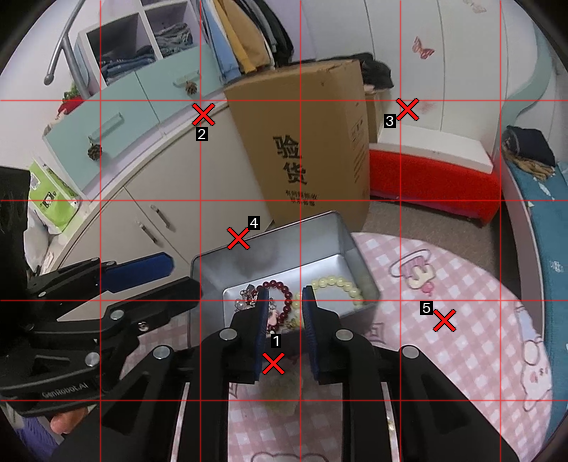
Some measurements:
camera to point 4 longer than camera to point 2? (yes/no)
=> yes
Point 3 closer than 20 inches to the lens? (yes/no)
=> no
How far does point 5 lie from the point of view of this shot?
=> 6 inches
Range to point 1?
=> 7 inches
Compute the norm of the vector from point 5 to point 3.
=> 51 inches
